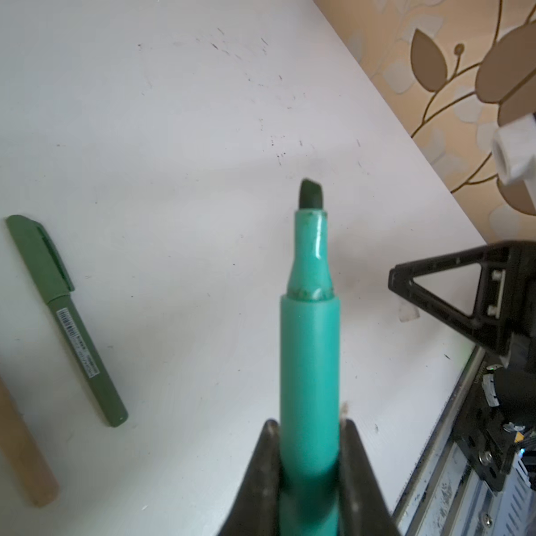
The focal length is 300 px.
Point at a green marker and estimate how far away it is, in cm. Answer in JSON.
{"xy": [43, 263], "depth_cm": 18.1}
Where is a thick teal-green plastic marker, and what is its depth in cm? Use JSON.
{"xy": [308, 302], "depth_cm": 6.3}
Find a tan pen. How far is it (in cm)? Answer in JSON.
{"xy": [26, 456], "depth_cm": 14.8}
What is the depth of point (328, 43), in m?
0.549
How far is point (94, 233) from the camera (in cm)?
21.1
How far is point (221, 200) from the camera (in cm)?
28.0
